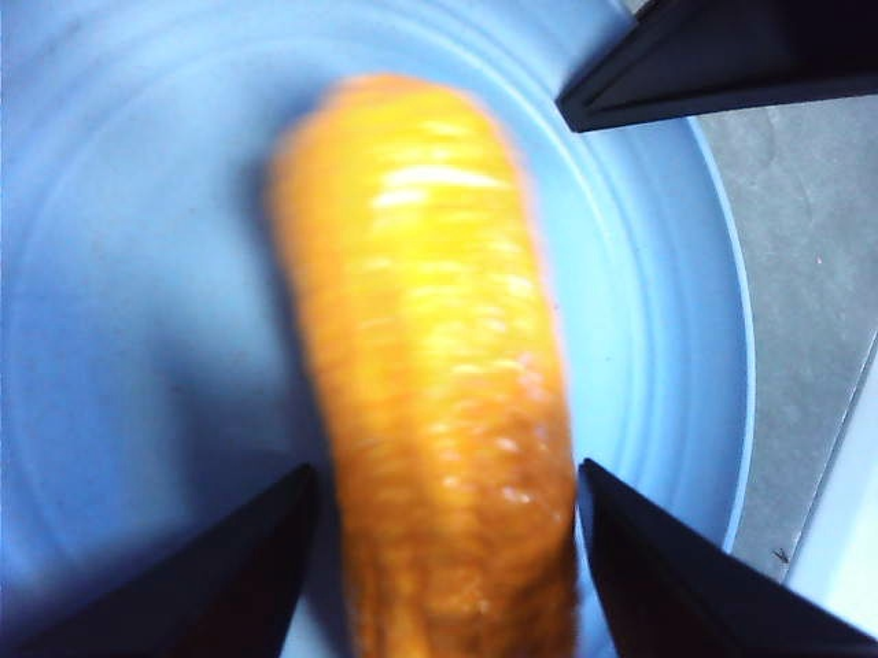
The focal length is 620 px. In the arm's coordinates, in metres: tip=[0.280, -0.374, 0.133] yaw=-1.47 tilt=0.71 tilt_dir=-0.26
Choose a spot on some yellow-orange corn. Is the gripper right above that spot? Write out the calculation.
Yellow-orange corn: at (425, 372)
Going straight down, the gripper lands at: (454, 479)
Error right in the picture ≈ -0.010 m
Error up in the picture ≈ 0.017 m
Picture right, in the arm's axes = (cos(yaw), sin(yaw)) = (cos(-1.47), sin(-1.47)) = (0.101, -0.995)
Picture up, in the arm's axes = (-sin(yaw), cos(yaw)) = (0.995, 0.101)
Move = error right × picture right + error up × picture up = -0.010 × (0.101, -0.995) + 0.017 × (0.995, 0.101) = (0.016, 0.012) m
Target = tip + move = (0.280, -0.374) + (0.016, 0.012) = (0.296, -0.362) m
Distance to move = √(0.016² + 0.012²) = 0.02000 m
Lined up (within 0.02 m)? 0.02000 ≥ 0.02, so no
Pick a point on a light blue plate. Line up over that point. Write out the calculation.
Light blue plate: at (137, 274)
Going straight down, the gripper lands at: (454, 479)
Error right in the picture ≈ -0.065 m
Error up in the picture ≈ 0.043 m
Picture right, in the arm's axes = (cos(yaw), sin(yaw)) = (cos(-1.47), sin(-1.47)) = (0.101, -0.995)
Picture up, in the arm's axes = (-sin(yaw), cos(yaw)) = (0.995, 0.101)
Move = error right × picture right + error up × picture up = -0.065 × (0.101, -0.995) + 0.043 × (0.995, 0.101) = (0.036, 0.069) m
Target = tip + move = (0.280, -0.374) + (0.036, 0.069) = (0.316, -0.305) m
Distance to move = √(0.036² + 0.069²) = 0.078 m
Lined up before the move (within 0.02 m)? 0.078 ≥ 0.02, so no
